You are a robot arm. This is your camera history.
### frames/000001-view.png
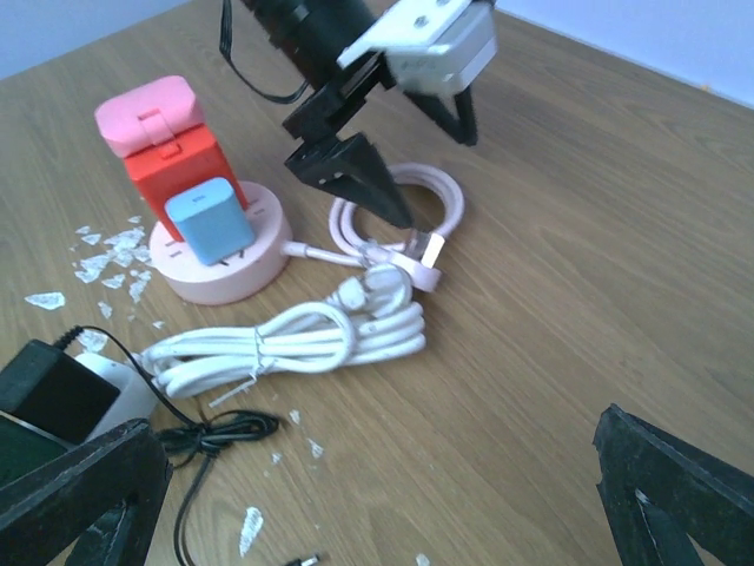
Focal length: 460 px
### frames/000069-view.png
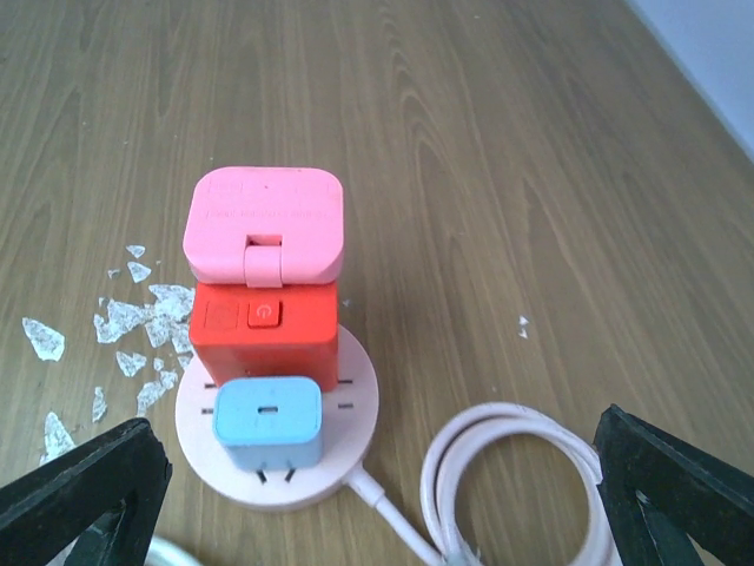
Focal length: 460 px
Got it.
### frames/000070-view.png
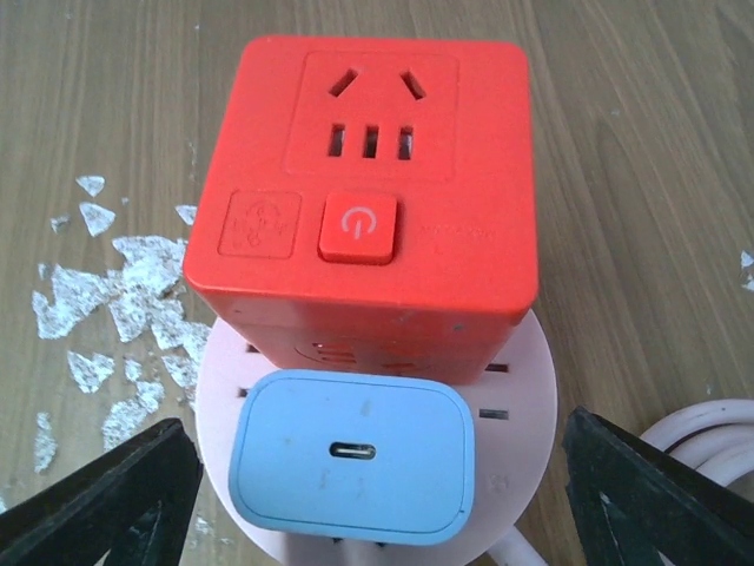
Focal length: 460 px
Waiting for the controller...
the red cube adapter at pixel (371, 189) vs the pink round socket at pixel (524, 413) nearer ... The red cube adapter.
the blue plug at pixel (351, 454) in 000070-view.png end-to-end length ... 0.042 m.
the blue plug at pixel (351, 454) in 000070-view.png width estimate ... 0.027 m.
